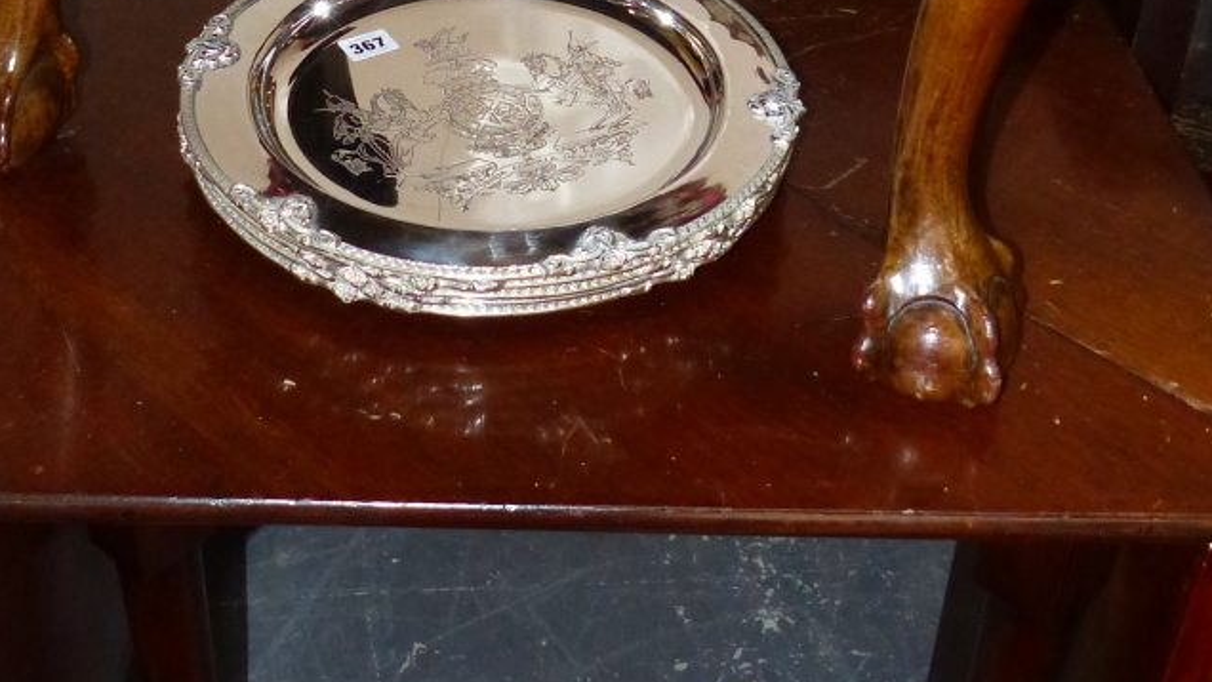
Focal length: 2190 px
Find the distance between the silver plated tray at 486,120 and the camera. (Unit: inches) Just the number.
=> 41.0
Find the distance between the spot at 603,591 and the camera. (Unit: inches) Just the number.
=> 60.7
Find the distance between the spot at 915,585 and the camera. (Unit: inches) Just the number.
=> 61.0
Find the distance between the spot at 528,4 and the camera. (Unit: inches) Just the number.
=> 44.8
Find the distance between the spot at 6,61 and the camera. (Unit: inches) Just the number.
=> 40.2
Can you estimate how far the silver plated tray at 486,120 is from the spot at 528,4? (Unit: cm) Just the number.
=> 11.4
